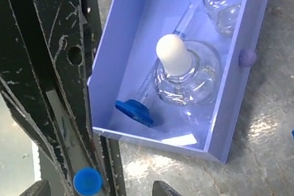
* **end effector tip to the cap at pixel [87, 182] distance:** 0.007 m
